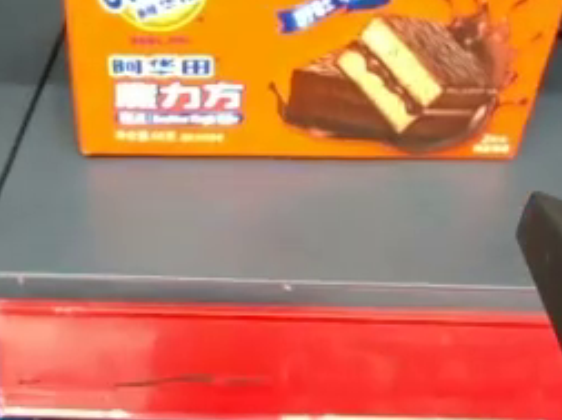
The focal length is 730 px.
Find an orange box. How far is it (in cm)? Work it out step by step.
Location: (314, 5)
Endpoints: (68, 8), (561, 12)
Size in the image = sqrt((561 - 68)**2 + (12 - 8)**2) = 493 px
Actual size ~ 16.9 cm
Distance from the camera = focal length * actual size / size in the image = 730 * 16.9 / 493 = 25.0 cm
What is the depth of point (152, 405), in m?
0.249
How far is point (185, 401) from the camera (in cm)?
24.6
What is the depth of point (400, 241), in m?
0.247
